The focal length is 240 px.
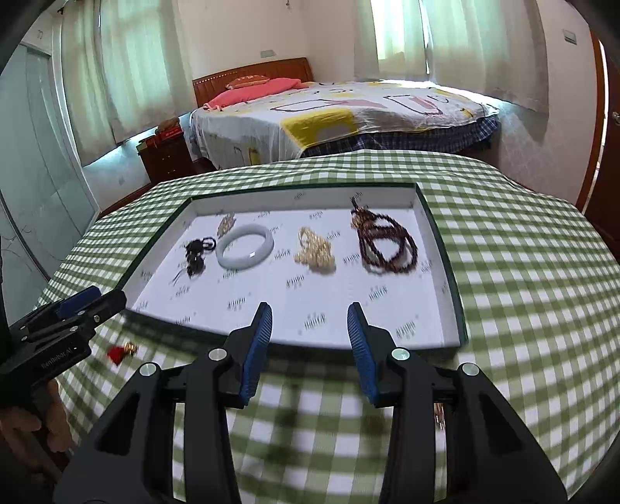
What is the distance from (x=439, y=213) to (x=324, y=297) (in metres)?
0.19

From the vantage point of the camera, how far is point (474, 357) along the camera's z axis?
138mm

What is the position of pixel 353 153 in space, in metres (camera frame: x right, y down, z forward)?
(0.096, -0.213, 0.492)

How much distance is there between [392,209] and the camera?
28.9cm

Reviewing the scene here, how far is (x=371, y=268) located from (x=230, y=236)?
17.3 centimetres

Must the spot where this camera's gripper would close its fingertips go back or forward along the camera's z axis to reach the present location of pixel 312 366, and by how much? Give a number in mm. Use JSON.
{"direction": "forward", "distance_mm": 32}

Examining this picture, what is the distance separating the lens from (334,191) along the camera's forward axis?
295mm

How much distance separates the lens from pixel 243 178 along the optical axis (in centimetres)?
45.0

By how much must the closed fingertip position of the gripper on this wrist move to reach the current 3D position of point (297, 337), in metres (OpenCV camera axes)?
(-0.011, 0.032, 0.050)

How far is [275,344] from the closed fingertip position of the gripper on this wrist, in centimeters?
3.5

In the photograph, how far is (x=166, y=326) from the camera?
17.4 cm

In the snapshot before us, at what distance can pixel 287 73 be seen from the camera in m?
2.18

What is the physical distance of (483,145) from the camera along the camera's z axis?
1129mm

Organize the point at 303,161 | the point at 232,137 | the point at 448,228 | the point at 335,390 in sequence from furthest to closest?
the point at 232,137 → the point at 303,161 → the point at 448,228 → the point at 335,390

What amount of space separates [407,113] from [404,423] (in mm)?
897

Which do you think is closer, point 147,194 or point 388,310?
point 388,310

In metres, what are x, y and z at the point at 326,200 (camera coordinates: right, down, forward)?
(0.021, -0.064, 0.304)

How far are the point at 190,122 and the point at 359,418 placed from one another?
8.293ft

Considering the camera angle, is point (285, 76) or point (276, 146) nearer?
point (276, 146)

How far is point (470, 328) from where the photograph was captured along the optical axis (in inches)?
6.20

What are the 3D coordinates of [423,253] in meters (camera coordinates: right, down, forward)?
(0.115, 0.003, 0.225)

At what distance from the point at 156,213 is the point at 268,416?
0.43 m

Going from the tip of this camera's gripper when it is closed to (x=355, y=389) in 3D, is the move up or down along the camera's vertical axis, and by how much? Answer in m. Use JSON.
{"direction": "down", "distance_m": 0.059}

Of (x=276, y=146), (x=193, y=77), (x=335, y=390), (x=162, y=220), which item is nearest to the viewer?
(x=335, y=390)

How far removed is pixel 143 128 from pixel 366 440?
262.4cm

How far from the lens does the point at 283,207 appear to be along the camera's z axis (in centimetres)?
32.0

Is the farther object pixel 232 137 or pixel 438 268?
pixel 232 137
